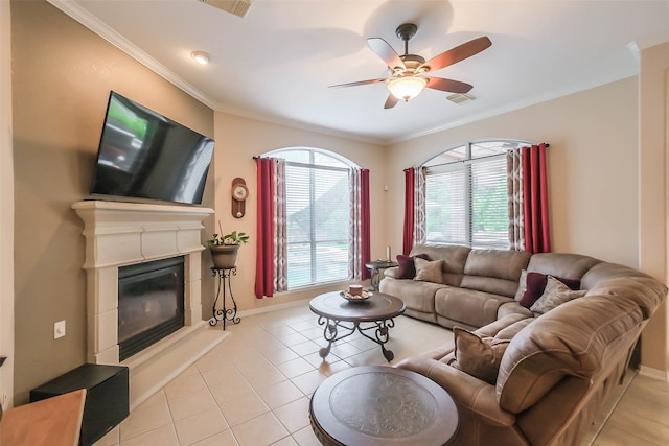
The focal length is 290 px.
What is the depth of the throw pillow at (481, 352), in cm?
151.0
